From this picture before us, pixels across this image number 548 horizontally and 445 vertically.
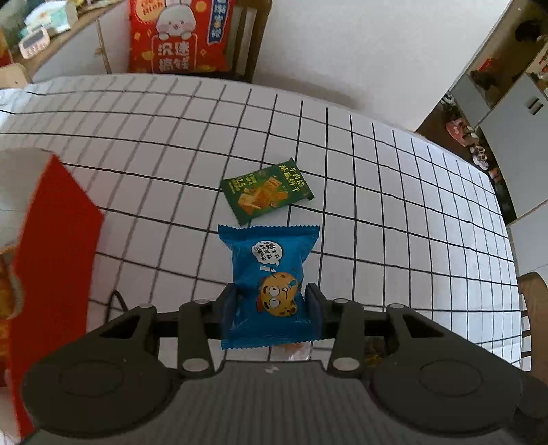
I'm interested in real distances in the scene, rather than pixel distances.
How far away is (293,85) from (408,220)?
0.872 m

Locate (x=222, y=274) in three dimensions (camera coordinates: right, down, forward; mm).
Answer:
(-44, 41, 226)

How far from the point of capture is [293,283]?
0.447ft

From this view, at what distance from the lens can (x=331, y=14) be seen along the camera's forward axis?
2.063 ft

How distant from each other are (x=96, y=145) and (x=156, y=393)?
1.029 ft

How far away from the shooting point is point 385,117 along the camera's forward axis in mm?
1023

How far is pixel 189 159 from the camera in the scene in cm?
26.7

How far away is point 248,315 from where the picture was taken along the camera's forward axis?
0.429 ft

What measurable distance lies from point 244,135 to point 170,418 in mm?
294

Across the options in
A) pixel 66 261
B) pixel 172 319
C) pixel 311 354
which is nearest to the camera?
pixel 172 319

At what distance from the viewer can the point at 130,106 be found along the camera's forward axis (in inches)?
11.17

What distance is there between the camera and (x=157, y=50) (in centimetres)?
61.4

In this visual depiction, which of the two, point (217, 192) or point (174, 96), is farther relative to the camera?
point (174, 96)

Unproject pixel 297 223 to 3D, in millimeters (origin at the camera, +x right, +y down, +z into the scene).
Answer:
(27, -5, 259)

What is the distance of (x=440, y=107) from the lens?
5.982 ft

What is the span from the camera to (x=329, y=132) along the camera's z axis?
0.321 meters

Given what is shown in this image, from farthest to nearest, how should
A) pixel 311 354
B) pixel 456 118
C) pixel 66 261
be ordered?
1. pixel 456 118
2. pixel 311 354
3. pixel 66 261

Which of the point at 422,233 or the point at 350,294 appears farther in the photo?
the point at 422,233

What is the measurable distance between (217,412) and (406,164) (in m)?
0.379

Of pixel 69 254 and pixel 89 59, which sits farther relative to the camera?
pixel 89 59

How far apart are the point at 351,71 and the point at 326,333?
40.71 inches

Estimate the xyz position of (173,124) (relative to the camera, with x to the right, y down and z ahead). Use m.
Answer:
(-0.120, -0.128, 0.282)

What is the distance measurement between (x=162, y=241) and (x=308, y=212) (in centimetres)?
14.9
